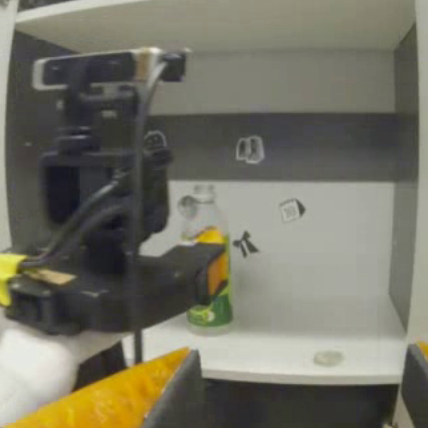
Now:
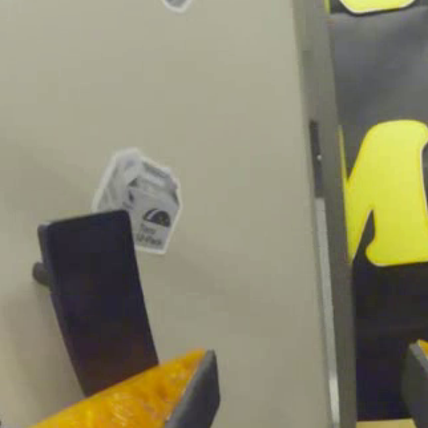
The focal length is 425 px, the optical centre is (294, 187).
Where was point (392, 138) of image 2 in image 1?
hidden
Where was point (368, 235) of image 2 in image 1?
hidden
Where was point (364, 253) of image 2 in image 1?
hidden
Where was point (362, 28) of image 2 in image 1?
hidden
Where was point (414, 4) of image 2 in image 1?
out of view
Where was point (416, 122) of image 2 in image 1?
out of view
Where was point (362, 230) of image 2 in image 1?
hidden
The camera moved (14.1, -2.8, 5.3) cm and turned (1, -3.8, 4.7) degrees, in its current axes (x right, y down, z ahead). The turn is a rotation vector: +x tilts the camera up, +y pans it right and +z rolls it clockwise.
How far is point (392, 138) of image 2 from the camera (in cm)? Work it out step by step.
In image 1: hidden, so can't triangulate
Estimated depth: about 83.1 cm
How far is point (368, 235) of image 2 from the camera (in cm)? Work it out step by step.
In image 1: hidden, so can't triangulate
Estimated depth: about 85.4 cm
